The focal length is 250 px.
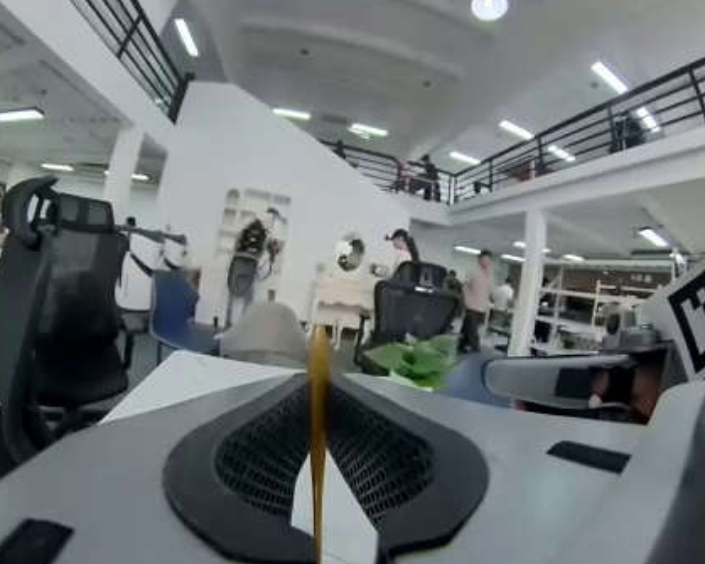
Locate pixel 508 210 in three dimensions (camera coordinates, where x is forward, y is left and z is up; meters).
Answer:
(4.087, -2.751, 1.174)

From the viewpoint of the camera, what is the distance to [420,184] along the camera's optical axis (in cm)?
569.3

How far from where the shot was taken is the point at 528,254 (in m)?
3.64

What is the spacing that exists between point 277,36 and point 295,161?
12.633 ft

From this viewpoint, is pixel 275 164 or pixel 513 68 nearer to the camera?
pixel 275 164

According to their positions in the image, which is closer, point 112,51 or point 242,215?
point 112,51

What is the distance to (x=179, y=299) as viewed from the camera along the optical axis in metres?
1.46

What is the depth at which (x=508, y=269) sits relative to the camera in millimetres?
7466

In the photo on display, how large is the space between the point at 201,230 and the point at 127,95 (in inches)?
75.21

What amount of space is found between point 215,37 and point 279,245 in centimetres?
421.7

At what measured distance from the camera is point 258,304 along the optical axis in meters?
1.27

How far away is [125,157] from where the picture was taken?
6.680ft

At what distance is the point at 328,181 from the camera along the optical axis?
3540mm

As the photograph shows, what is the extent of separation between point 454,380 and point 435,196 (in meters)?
5.77

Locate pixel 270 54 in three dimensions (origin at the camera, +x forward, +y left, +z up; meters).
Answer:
(4.514, 1.808, 5.481)

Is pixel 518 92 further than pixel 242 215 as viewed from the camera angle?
Yes

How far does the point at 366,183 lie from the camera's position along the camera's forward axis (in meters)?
3.76
